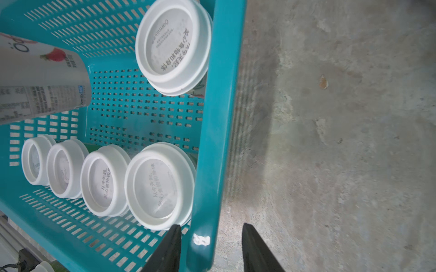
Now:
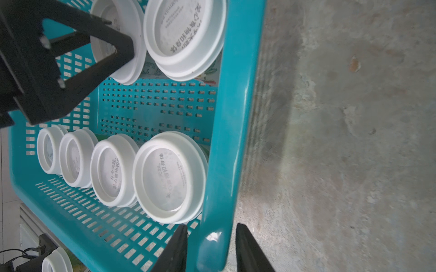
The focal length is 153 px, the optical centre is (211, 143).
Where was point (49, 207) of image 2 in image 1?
[36, 220]
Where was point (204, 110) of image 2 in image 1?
[193, 120]
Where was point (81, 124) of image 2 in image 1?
[69, 133]
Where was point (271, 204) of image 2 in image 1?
[256, 208]
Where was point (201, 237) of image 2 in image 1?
[190, 239]
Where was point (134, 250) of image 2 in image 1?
[126, 258]
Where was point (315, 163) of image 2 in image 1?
[294, 169]
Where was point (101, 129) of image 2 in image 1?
[90, 138]
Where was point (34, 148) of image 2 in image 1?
[18, 159]
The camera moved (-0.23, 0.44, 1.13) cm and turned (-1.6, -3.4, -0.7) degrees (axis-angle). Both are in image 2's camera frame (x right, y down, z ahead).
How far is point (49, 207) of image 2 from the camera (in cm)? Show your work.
Match in image 1: (36, 220)
Lens distortion: small, but non-square pixels can throw off triangulation
Depth ≈ 18.7 cm
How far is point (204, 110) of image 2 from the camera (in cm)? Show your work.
Match in image 1: (193, 120)
Lens distortion: small
With the camera's turn undone = (193, 120) rotated by (1.6, 3.4, 0.7) degrees = (202, 116)
Shift in y = 116 - 110 = 6 px, too small to triangulate
Depth ≈ 19.5 cm
